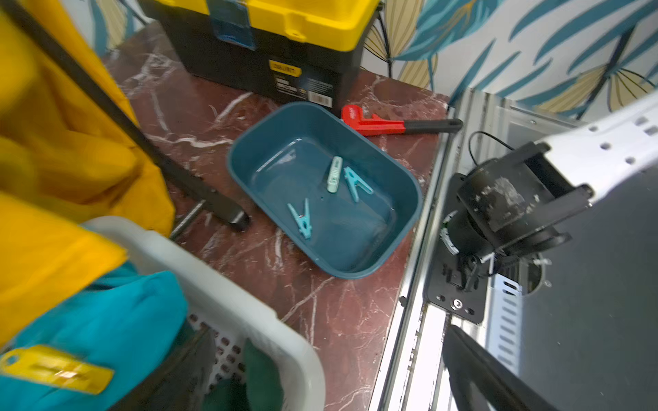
pixel of the red pipe wrench: <377, 123>
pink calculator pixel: not in this picture
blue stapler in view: 0
